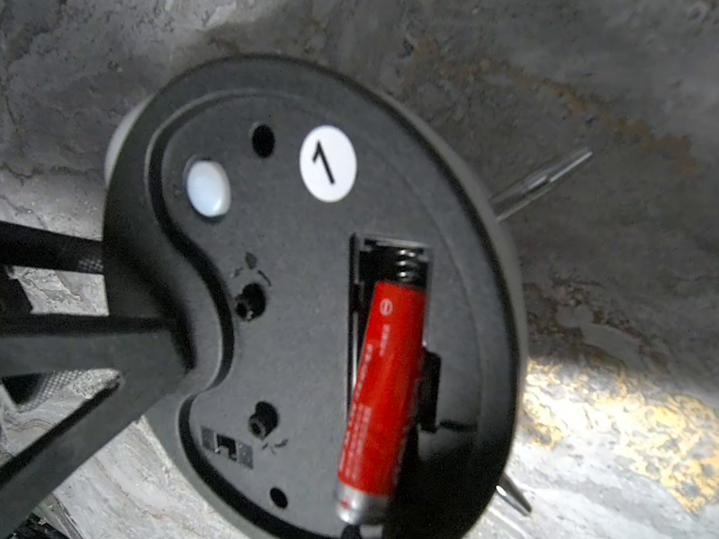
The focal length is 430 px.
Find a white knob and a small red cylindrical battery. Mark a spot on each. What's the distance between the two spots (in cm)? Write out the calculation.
White knob: pixel (209, 194), depth ≈ 10.5 cm
Small red cylindrical battery: pixel (389, 359), depth ≈ 8.9 cm
Gap across the image ≈ 5.6 cm
Depth gap = 10.5 − 8.9 = 1.6 cm
Straight-line distance = √(gap across the image² + depth gap²) = √(5.6² + 1.6²) = 5.8 cm
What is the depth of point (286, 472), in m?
0.12
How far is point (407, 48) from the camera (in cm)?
12.2
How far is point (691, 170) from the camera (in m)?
0.10
